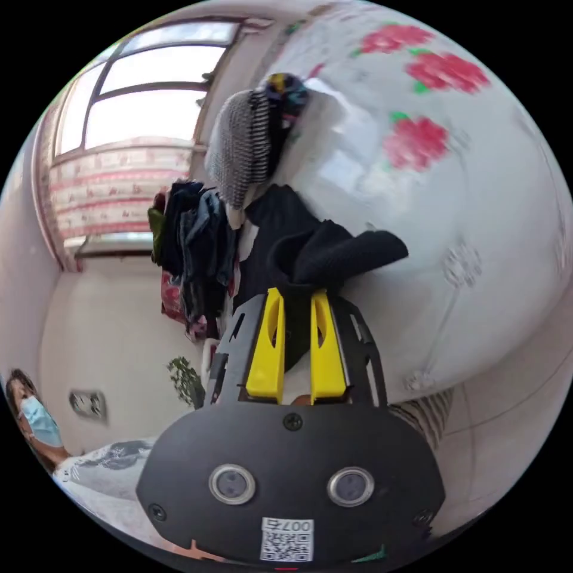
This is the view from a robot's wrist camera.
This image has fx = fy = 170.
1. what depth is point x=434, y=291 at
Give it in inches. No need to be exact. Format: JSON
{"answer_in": 4}
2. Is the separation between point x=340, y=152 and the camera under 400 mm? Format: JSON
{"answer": true}
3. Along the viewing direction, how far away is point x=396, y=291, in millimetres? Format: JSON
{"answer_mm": 140}
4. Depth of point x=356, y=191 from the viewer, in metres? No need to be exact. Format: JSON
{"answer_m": 0.18}
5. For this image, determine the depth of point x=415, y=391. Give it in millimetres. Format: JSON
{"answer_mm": 114}
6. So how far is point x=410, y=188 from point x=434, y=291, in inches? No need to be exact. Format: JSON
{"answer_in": 4}
